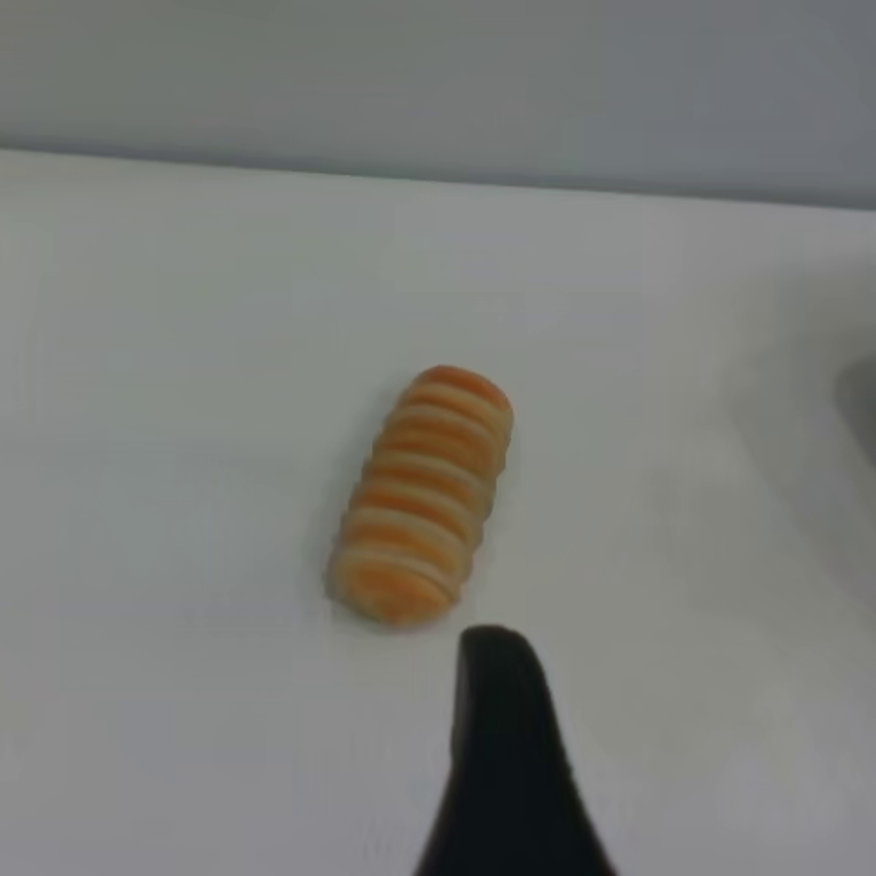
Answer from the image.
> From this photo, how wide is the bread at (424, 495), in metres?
~0.06 metres.
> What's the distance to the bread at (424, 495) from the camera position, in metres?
~0.52 metres.
